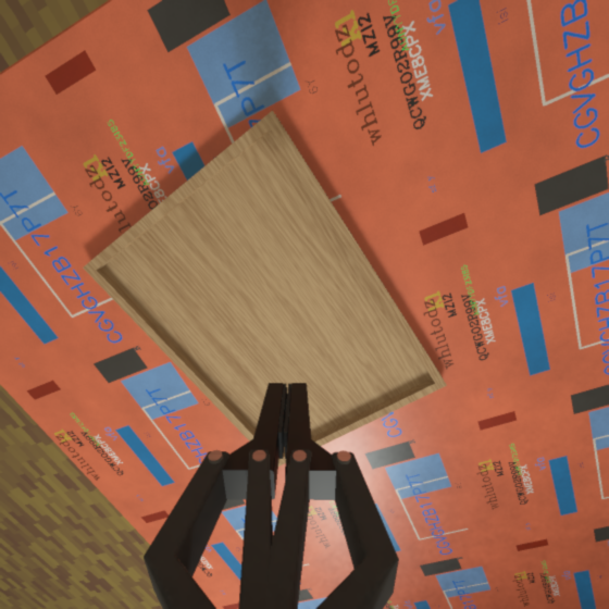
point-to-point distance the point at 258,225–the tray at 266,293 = 5 centimeters.
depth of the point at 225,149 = 20 centimeters.
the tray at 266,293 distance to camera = 24 centimeters.
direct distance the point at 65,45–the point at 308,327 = 22 centimeters.
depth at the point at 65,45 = 19 centimeters.
